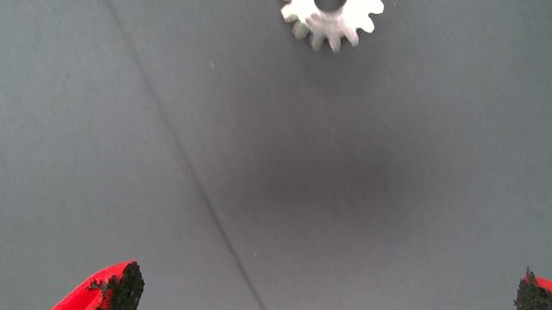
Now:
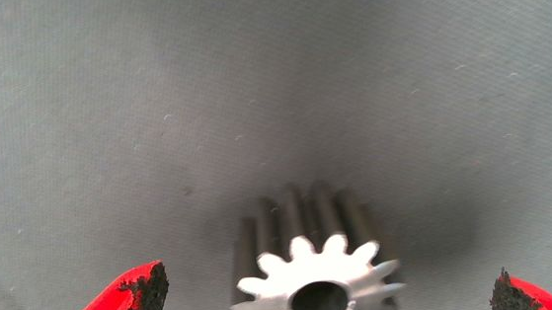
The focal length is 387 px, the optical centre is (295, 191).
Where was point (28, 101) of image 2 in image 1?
out of view
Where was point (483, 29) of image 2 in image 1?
out of view
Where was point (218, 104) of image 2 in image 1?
out of view
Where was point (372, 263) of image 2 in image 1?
out of view
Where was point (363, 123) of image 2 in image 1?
out of view
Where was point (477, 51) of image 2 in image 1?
out of view
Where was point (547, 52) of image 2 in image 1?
out of view
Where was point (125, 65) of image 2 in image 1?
out of view
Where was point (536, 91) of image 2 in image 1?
out of view
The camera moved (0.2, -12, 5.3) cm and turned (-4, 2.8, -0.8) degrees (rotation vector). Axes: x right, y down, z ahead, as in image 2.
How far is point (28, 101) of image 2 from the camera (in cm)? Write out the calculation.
In image 1: out of view, so can't triangulate
Estimated depth ≈ 8.9 cm
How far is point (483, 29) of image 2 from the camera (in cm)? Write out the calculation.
In image 1: out of view, so can't triangulate
Estimated depth ≈ 9.3 cm
